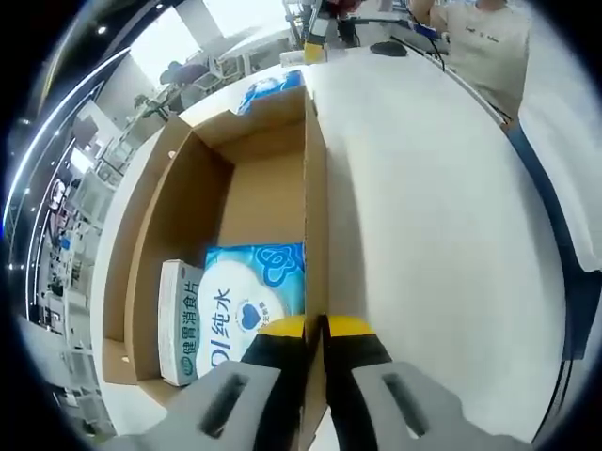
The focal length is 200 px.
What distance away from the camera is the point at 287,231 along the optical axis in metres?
0.20

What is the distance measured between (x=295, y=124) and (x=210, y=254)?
0.528 ft

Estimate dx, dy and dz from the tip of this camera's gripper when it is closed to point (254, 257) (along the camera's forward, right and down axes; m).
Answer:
(0.014, -0.038, -0.031)

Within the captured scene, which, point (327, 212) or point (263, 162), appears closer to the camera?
point (327, 212)

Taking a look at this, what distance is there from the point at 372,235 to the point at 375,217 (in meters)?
0.02

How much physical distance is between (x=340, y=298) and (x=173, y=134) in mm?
289

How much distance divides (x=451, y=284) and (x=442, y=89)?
0.33m

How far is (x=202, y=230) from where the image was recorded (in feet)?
0.68

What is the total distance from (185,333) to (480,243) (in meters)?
0.28

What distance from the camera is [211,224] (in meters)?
0.22

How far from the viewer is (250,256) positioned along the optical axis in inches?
5.50

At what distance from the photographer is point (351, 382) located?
0.173ft

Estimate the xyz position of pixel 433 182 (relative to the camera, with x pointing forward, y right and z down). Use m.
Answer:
(0.175, 0.127, -0.050)

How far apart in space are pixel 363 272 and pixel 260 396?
13.4cm

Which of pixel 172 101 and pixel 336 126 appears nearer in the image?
pixel 336 126

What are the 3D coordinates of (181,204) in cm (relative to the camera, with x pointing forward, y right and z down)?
(18.0, -13.9, -2.9)

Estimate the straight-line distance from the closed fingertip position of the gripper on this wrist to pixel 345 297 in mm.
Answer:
49

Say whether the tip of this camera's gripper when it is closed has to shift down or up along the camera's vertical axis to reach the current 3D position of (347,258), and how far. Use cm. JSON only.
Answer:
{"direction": "up", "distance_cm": 2.6}

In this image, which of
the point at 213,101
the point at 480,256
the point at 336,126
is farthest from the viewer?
the point at 213,101

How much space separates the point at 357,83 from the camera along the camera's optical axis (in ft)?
0.93

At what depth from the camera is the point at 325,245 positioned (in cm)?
16.1

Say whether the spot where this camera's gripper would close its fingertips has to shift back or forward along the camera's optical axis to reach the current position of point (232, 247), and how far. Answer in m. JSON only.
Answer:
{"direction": "forward", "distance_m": 0.025}

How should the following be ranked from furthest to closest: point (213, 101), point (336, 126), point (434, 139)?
1. point (213, 101)
2. point (336, 126)
3. point (434, 139)

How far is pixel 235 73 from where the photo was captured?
1834 millimetres

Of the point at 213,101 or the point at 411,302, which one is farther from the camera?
the point at 213,101

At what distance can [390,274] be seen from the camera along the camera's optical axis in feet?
0.51

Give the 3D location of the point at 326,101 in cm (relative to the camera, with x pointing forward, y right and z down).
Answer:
(27.9, 2.6, -21.6)
